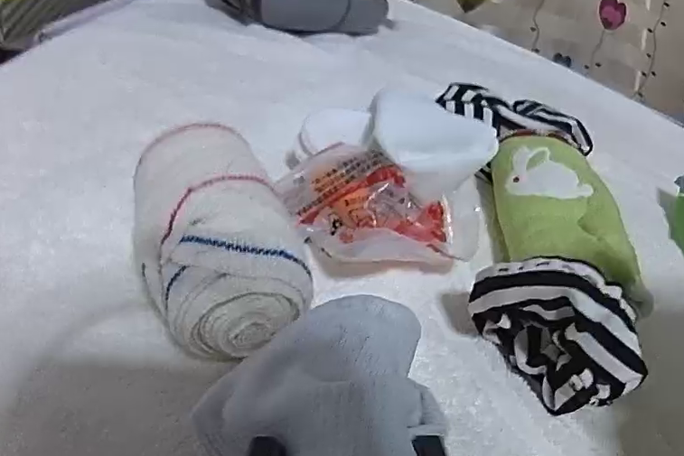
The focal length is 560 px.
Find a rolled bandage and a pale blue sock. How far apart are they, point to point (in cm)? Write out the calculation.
Rolled bandage: at (216, 246), depth ≈ 13.9 cm
Pale blue sock: at (335, 373), depth ≈ 11.9 cm
Gap in the image plane ≈ 4.3 cm
Depth gap = 13.9 − 11.9 = 2.0 cm
Straight-line distance = √(gap in the image plane² + depth gap²) = √(4.3² + 2.0²) = 4.7 cm
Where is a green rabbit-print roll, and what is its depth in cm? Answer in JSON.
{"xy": [559, 209], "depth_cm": 22.4}
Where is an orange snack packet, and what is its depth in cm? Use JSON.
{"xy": [370, 214], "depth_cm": 20.1}
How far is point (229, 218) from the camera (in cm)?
14.4
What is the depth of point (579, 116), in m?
0.415
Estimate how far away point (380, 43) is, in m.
0.408
